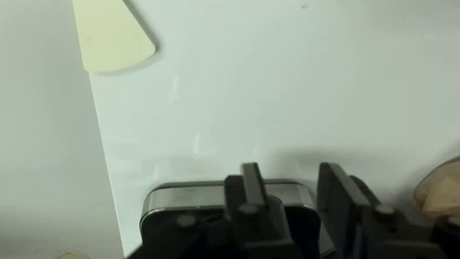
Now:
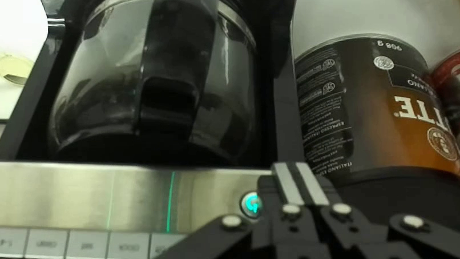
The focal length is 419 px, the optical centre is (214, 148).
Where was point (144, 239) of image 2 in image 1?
out of view
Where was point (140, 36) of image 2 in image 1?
out of view
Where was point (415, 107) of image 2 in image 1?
out of view
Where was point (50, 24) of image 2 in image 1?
hidden
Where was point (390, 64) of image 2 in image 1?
out of view
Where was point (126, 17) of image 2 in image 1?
hidden
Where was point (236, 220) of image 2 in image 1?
on the gripper
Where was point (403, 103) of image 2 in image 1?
out of view
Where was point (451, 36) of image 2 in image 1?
hidden
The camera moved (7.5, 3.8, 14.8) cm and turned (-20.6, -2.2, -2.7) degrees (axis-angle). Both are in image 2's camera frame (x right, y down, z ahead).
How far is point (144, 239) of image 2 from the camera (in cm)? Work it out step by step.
Match in image 1: out of view, so can't triangulate
Estimated depth ≈ 17.0 cm
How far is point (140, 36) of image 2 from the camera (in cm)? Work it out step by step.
Match in image 1: out of view, so can't triangulate
Estimated depth ≈ 26.8 cm
